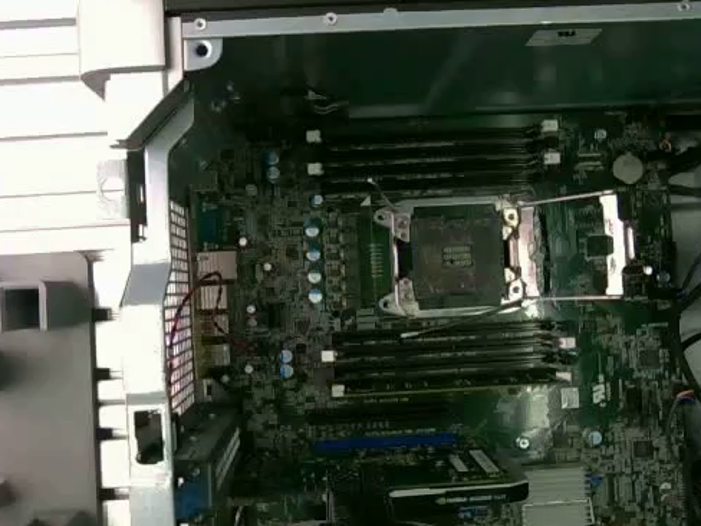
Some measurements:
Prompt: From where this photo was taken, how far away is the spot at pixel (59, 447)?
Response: 14.2in.

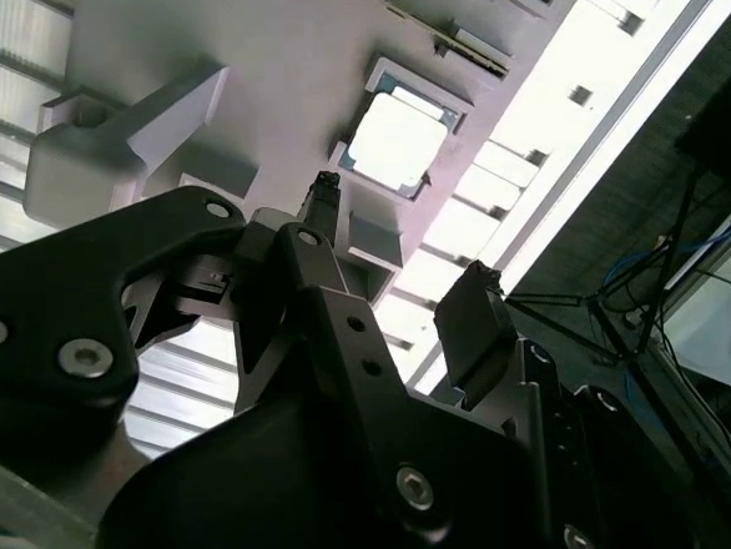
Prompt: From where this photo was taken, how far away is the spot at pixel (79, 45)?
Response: 9.9in.

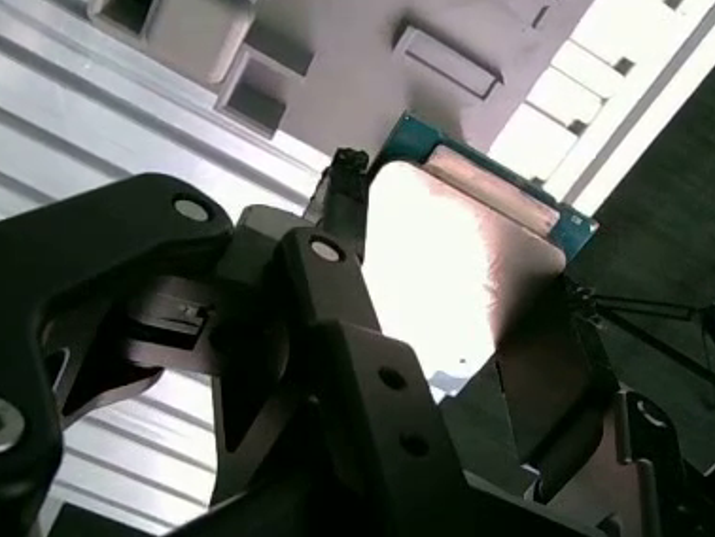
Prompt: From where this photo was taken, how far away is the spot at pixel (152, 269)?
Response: 3.9in.

